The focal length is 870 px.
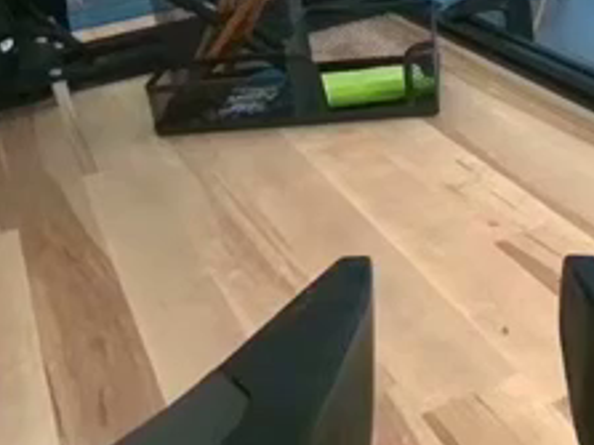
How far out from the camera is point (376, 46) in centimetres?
70.3

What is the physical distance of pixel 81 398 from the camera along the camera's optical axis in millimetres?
390

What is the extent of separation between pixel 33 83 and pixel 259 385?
671 millimetres

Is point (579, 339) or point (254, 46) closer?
point (579, 339)

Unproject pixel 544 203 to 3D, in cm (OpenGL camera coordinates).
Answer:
(13.5, 1.0, -45.9)

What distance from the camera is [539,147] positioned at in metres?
0.514

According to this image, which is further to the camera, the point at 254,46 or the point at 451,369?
the point at 254,46

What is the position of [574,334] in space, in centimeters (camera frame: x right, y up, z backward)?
(3.1, -1.3, -9.5)

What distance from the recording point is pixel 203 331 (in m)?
0.416

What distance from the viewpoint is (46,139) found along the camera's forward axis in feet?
2.108

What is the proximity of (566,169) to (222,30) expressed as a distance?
27.3cm

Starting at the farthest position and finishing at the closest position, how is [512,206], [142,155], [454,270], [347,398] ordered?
[142,155]
[512,206]
[454,270]
[347,398]

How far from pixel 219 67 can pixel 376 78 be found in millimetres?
117

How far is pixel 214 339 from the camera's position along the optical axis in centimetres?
40.9

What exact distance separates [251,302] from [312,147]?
0.163m

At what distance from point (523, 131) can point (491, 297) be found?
17.6 centimetres

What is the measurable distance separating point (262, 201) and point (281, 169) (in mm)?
41

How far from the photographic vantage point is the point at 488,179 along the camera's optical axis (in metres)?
0.492

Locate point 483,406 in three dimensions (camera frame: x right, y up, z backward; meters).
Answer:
(0.074, -0.072, -0.340)

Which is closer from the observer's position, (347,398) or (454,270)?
(347,398)

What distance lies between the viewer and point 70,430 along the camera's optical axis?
1.224ft

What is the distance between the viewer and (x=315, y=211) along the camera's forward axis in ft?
1.624

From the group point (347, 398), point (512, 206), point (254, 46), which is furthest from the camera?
point (254, 46)
